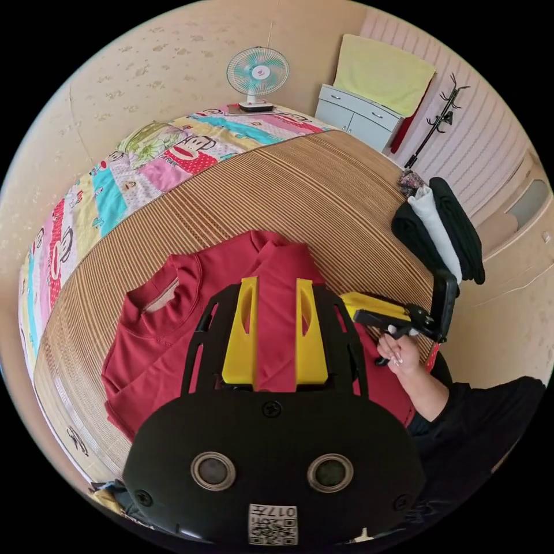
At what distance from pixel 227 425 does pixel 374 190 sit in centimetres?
67.8

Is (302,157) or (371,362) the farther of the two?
(302,157)

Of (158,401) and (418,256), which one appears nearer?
(158,401)

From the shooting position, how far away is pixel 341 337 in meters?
0.08

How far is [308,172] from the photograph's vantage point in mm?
449

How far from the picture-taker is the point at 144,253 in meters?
0.29

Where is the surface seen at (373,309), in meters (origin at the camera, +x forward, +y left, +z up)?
(0.233, -0.151, -0.043)

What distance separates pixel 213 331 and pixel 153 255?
335 millimetres

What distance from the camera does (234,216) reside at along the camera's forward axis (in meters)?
0.36

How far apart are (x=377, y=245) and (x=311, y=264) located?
22.8cm

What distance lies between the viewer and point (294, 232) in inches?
13.99

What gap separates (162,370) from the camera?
209 mm

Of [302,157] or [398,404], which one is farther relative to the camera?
[302,157]

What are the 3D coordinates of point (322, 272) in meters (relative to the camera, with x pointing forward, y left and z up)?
(0.332, -0.091, 0.020)

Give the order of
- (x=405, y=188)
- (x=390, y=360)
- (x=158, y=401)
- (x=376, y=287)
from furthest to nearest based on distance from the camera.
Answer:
(x=405, y=188)
(x=376, y=287)
(x=390, y=360)
(x=158, y=401)

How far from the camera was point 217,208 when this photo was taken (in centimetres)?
35.9

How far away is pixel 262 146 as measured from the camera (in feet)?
1.60

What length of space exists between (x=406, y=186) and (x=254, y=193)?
0.62 meters

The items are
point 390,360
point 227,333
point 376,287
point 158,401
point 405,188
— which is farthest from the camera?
point 405,188

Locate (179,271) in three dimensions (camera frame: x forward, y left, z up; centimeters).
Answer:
(28.3, 19.4, 2.1)

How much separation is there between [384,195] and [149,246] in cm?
73.7

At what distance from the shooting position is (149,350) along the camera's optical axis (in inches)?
8.44

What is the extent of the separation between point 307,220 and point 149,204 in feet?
1.46
